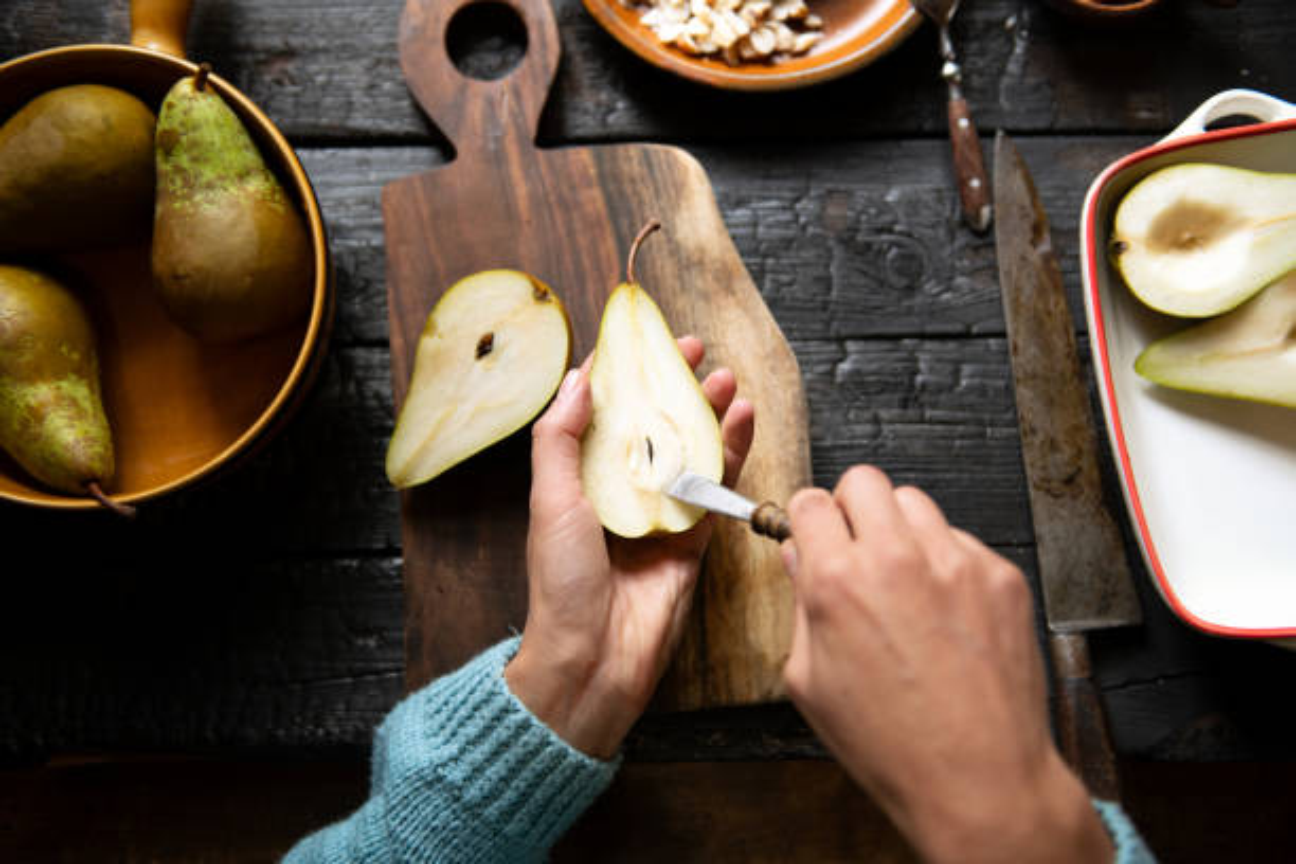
Which of the two, the large chef's knife at column 1059, row 471 or the small paring knife at column 731, row 505, is further from the camera? Answer: The large chef's knife
Measure the width of the brown pear at column 223, row 225 from the image. No need to be exact. Answer: 55 millimeters
Figure out the length of the halved pear at column 644, row 418. No need to be exact. Answer: 118 millimeters
Find the distance between the halved pear at column 644, row 418 and the camera. No need to be exact. Answer: 441 millimeters
What would a ruler say the large chef's knife at column 1059, row 471 is, lengthwise? No need to be exact. Answer: 289 millimeters
Before I do anything, I need to know how wide the halved pear at column 644, row 418 is. No need to be exact. Answer: 50 millimeters
